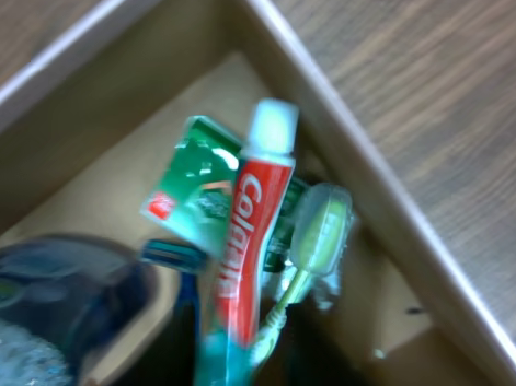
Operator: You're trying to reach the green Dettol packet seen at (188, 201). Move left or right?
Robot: From what I can see, left.
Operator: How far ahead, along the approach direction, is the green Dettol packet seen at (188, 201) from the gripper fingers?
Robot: Still 8.0 cm.
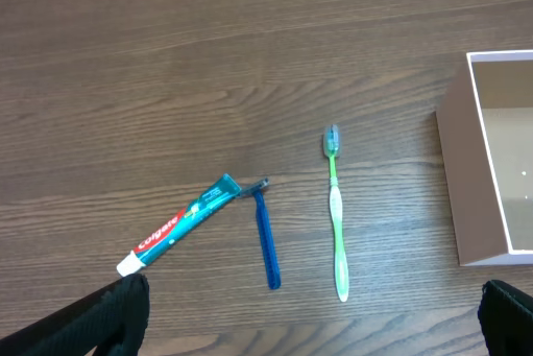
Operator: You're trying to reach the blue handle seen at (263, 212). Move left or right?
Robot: From what I can see, left.
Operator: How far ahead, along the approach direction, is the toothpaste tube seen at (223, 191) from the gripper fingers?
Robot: Still 25.9 cm.
